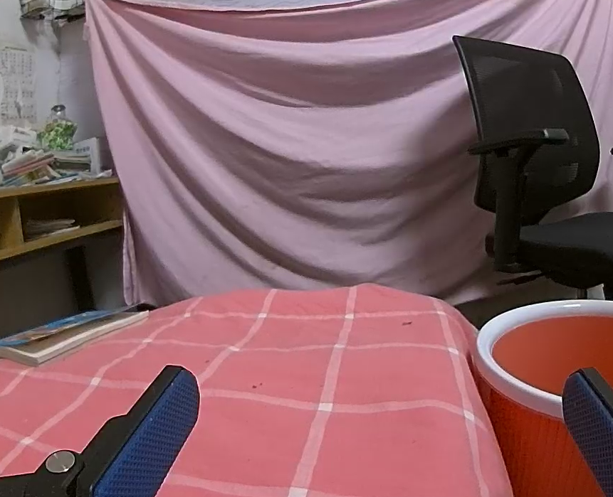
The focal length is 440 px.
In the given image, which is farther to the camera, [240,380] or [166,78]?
[166,78]

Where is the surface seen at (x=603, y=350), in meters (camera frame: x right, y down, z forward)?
(0.366, 0.131, 0.444)

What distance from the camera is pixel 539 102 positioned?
965mm

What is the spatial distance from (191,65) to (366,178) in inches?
25.73

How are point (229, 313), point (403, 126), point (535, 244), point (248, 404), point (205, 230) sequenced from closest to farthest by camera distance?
point (248, 404) < point (229, 313) < point (535, 244) < point (403, 126) < point (205, 230)

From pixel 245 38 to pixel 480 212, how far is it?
872mm

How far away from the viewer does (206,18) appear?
3.954ft

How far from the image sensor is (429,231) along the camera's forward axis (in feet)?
3.967

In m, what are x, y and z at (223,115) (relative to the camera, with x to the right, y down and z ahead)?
(-0.253, -0.387, 1.234)

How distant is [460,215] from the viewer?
1186 mm

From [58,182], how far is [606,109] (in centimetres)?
157.7

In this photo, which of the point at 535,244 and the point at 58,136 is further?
the point at 58,136

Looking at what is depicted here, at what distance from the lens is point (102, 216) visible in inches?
50.85

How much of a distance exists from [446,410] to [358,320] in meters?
0.211

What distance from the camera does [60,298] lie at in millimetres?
1420

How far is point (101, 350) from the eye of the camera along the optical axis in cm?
43.1

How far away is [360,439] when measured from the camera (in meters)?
0.254

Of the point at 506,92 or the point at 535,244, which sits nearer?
the point at 535,244

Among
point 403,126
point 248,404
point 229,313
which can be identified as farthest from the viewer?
point 403,126

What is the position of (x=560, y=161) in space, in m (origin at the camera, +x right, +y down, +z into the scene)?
(0.680, -0.240, 1.022)

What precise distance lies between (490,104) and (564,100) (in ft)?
1.035

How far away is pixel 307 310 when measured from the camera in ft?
1.711

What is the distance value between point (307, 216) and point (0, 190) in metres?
0.838
